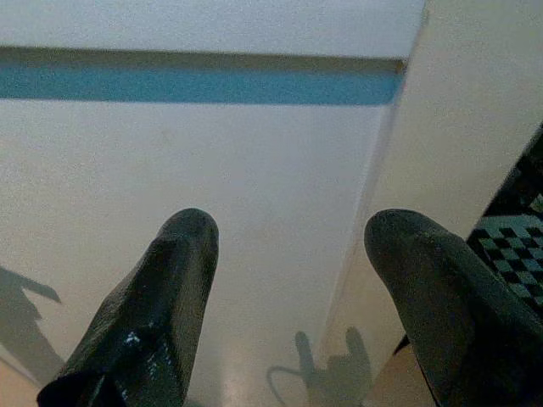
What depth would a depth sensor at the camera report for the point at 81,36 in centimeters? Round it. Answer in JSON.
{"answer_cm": 18}
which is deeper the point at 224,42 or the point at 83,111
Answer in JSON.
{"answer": "point at 83,111"}
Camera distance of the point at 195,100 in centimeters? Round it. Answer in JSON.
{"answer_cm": 22}
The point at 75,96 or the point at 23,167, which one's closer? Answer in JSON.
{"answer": "point at 75,96"}
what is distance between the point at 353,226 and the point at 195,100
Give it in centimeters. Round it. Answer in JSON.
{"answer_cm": 17}
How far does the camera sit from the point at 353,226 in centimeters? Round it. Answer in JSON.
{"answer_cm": 29}
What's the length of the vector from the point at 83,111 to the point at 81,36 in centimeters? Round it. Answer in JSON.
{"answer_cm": 6}
